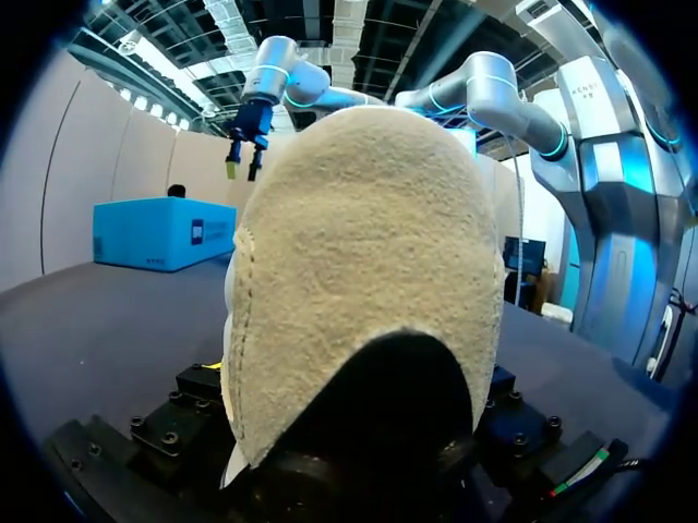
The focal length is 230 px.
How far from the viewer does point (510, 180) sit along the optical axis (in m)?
2.196

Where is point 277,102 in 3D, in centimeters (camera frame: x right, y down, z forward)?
(-15.9, -37.5, 41.3)

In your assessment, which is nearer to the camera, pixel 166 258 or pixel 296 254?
pixel 296 254

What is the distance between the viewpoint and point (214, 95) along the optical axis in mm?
3346

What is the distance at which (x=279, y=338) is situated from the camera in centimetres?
4.8

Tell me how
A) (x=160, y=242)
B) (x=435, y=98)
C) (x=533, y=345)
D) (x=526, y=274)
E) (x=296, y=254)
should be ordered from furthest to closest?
(x=526, y=274) → (x=435, y=98) → (x=160, y=242) → (x=533, y=345) → (x=296, y=254)

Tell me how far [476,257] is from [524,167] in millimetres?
3916

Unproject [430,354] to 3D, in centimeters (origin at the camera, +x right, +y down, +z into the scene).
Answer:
(1.9, 2.0, 4.8)

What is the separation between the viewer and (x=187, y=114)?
10.923ft

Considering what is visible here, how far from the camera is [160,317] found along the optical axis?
17.8 cm

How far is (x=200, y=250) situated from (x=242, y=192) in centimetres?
236.0

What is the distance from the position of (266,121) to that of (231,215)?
32.2 centimetres

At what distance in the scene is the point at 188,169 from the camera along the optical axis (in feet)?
6.188

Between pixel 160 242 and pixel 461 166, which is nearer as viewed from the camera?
pixel 461 166

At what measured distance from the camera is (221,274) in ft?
1.259

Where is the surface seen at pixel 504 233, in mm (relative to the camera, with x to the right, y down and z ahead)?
(1874, -395, 2273)

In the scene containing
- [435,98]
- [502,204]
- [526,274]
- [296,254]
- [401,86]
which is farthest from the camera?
[401,86]

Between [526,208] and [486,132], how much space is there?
1.592m

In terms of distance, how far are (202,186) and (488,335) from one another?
2.732 meters

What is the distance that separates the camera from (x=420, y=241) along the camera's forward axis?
51mm

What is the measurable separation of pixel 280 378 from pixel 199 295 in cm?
28.2

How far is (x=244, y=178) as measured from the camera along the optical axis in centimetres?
240.1

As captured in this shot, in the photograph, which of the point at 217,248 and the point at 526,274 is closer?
the point at 217,248
